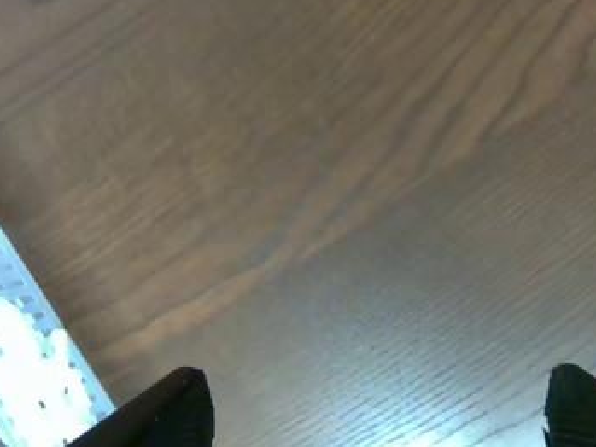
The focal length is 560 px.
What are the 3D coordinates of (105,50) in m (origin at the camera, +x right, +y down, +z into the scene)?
(-0.131, -0.120, 0.396)

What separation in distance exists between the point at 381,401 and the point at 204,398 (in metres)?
0.294

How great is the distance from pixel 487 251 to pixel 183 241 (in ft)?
0.672

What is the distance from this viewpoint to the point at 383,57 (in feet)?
1.142

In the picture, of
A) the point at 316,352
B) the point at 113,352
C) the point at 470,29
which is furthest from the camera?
the point at 113,352

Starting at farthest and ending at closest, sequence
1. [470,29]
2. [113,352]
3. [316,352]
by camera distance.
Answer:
[113,352] > [316,352] > [470,29]

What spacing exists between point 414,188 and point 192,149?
0.152 m

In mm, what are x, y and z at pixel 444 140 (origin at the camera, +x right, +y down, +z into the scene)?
(94, -53, 343)

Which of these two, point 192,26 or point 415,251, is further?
point 192,26

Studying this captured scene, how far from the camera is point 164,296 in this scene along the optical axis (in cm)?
40.2

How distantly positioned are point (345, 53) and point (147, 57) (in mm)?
137

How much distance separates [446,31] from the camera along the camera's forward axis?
33.6cm

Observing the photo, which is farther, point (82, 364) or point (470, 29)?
point (82, 364)

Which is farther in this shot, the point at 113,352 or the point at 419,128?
the point at 113,352

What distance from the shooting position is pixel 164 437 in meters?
0.080

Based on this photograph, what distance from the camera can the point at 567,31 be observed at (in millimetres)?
318

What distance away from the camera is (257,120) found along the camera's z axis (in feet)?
1.225

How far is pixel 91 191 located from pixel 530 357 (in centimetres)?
31.9

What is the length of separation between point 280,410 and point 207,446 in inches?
11.90

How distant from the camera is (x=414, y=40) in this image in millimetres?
342

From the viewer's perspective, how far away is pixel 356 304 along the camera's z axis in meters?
0.367

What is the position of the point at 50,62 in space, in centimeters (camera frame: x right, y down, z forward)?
(-17.1, -11.3, 40.7)

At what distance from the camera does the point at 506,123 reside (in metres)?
0.332
